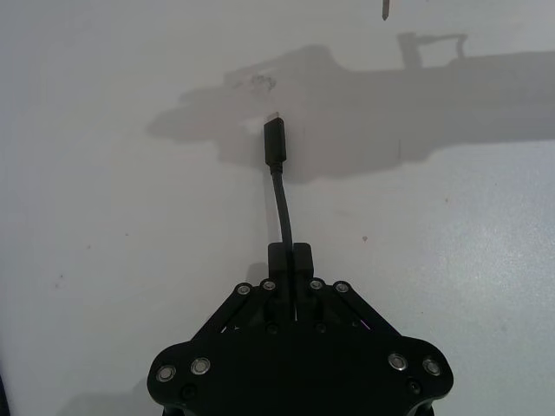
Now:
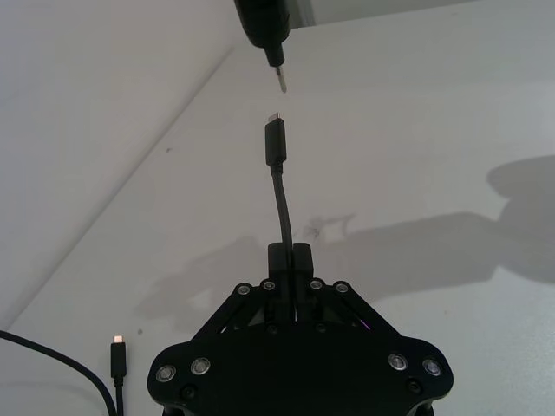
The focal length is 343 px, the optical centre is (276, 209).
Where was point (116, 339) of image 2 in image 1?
out of view
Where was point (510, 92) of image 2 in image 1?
out of view
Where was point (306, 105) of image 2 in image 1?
out of view
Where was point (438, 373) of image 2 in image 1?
on the gripper
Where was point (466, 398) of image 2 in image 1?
[461, 303]
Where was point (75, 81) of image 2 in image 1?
out of view
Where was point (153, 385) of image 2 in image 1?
on the gripper
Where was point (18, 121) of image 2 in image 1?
out of view
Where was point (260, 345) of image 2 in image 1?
on the gripper
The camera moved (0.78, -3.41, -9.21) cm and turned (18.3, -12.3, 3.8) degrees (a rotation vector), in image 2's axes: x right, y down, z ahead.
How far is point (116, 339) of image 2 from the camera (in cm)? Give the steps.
In image 1: out of view, so can't triangulate
Depth by eye ≈ 31.0 cm
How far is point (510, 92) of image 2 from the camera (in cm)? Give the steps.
In image 1: out of view, so can't triangulate
Depth by eye ≈ 38.1 cm
